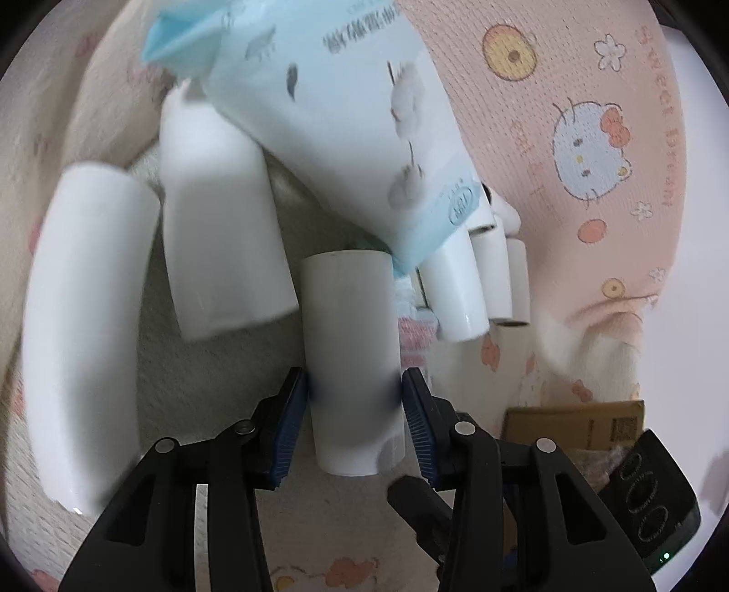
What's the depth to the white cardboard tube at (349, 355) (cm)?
I'd estimate 10.9 centimetres.
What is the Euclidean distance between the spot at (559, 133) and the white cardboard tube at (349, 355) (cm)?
36.9 centimetres or so.
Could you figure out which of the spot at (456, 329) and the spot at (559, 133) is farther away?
My answer is the spot at (559, 133).
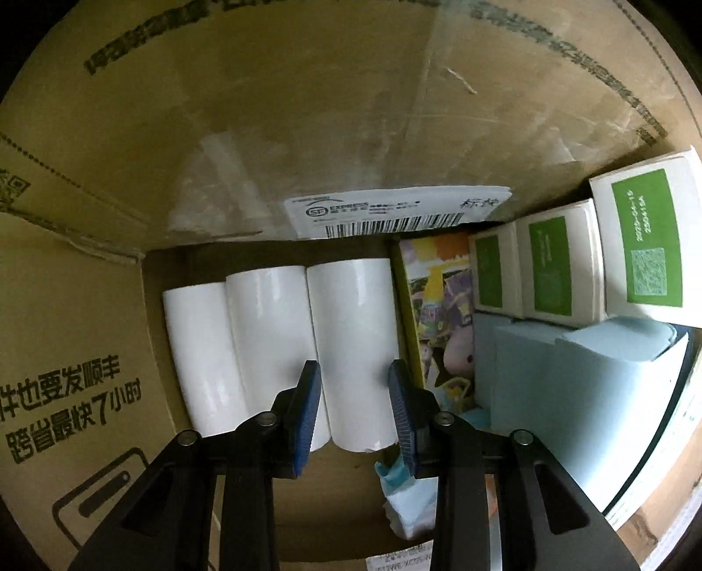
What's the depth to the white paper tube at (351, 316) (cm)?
I'd estimate 12.4 centimetres.
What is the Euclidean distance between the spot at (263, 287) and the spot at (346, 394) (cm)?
6.6 centimetres or so.
